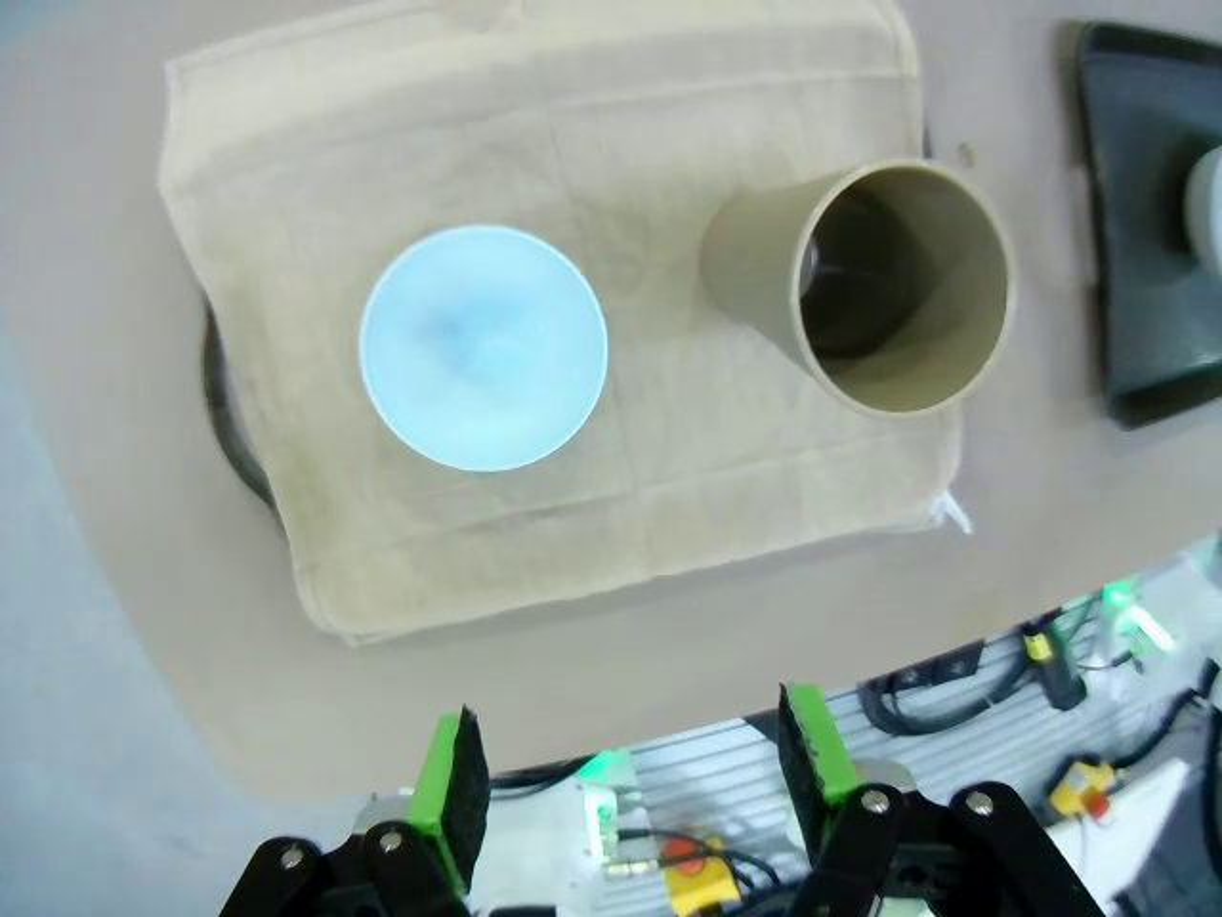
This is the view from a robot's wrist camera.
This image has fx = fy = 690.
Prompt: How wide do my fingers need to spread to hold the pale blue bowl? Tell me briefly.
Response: I'd put it at 114 mm.

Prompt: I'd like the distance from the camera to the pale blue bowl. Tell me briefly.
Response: Around 332 mm.

